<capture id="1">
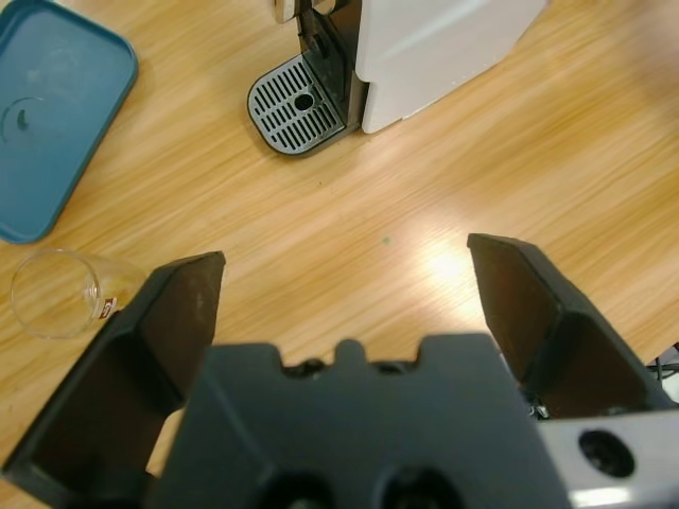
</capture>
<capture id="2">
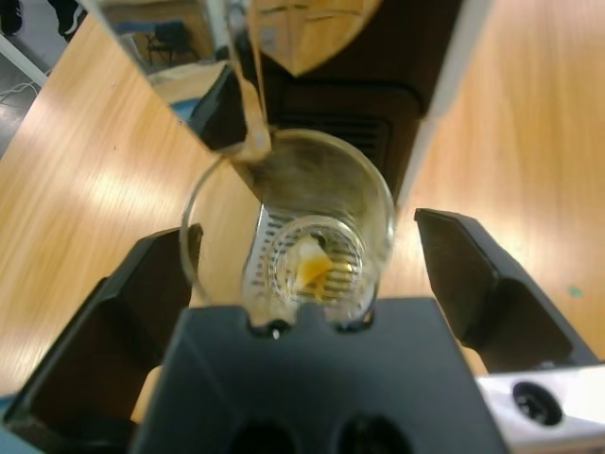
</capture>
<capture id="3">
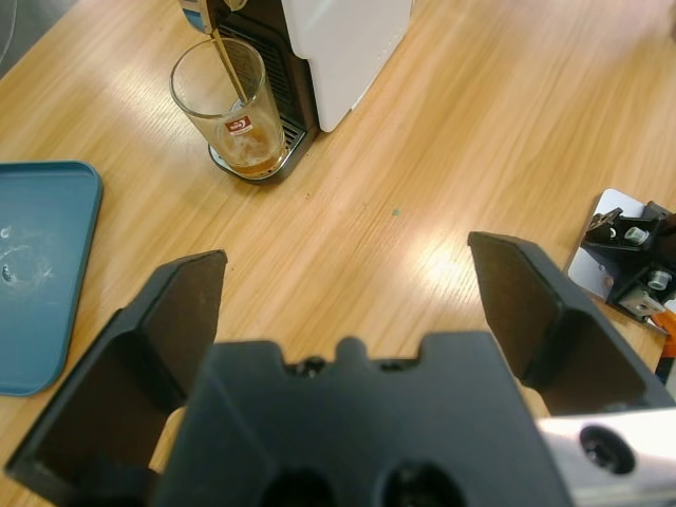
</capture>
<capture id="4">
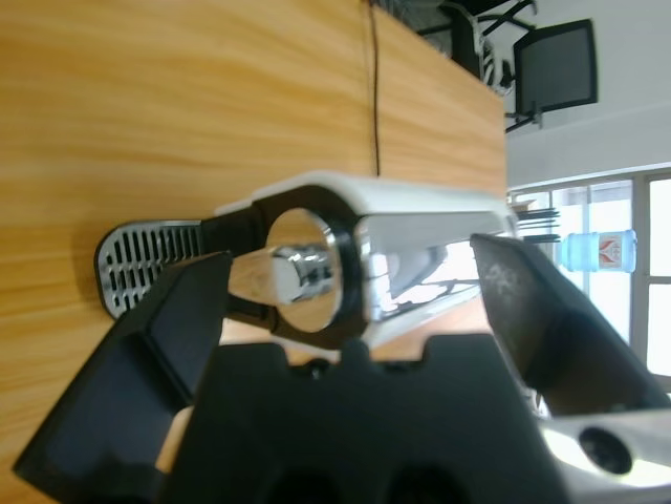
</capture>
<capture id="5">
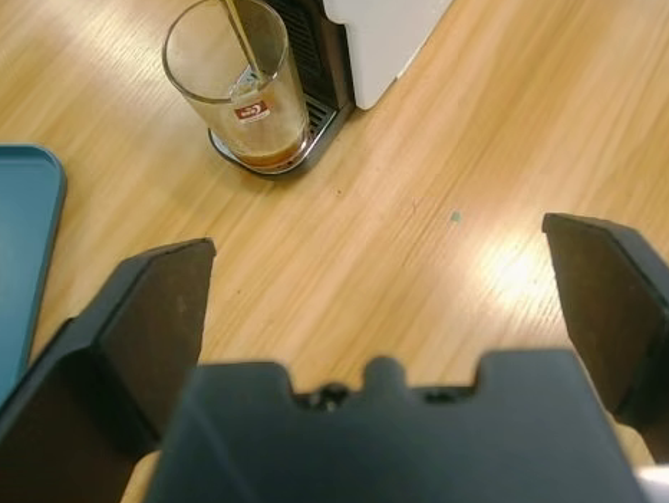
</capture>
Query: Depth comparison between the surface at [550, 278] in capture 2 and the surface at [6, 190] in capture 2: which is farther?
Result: It would be the surface at [6, 190] in capture 2.
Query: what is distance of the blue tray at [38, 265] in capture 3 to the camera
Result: Roughly 31.3 cm from the viewpoint.
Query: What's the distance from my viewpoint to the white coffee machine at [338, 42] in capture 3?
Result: Roughly 25.6 cm.
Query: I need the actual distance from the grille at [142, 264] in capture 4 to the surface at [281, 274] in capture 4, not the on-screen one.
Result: ~15.6 cm
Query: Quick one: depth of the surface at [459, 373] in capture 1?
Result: 5.1 cm or so.
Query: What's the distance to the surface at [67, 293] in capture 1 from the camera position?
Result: 32.2 cm, roughly.
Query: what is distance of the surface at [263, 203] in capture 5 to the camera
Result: 34.3 cm or so.
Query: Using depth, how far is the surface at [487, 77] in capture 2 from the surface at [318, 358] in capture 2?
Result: Looks like 26.9 cm.
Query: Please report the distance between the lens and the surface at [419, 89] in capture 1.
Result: Close to 28.8 cm.
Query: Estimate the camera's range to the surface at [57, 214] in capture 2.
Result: The depth is 25.2 cm.
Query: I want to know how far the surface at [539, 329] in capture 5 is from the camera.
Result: The surface at [539, 329] in capture 5 sits about 28.9 cm away.
